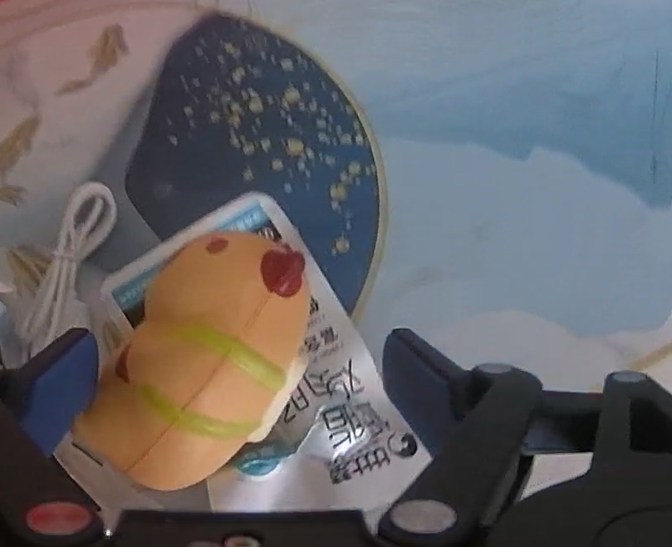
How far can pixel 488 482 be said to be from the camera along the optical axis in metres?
0.069

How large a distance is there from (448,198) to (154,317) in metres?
0.131

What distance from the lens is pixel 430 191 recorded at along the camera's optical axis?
0.787ft

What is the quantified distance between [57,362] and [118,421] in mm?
42

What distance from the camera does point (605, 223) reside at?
0.233 metres

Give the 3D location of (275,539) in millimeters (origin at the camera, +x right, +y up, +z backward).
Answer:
(-5, -27, -59)

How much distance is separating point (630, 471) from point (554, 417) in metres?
0.023

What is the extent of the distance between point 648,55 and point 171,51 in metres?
0.245

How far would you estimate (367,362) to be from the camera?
202mm

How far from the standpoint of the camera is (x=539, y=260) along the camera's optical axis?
226 mm

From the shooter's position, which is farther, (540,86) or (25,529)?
(540,86)

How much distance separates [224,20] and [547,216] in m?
0.182

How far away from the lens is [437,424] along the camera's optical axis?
0.111 m

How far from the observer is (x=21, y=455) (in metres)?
0.066

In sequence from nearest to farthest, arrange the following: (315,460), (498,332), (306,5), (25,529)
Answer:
(25,529)
(315,460)
(498,332)
(306,5)

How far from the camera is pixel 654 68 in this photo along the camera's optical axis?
27.4 centimetres

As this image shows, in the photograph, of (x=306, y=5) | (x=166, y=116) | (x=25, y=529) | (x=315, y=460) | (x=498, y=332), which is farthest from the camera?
(x=306, y=5)

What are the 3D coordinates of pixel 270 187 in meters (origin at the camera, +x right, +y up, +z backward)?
(-0.026, 0.034, -0.241)

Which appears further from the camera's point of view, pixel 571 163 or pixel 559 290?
pixel 571 163

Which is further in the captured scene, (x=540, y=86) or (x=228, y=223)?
(x=540, y=86)

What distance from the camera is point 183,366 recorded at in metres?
0.145

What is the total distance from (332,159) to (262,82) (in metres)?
0.054

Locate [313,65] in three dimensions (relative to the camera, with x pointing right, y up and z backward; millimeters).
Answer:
(-9, 95, -272)
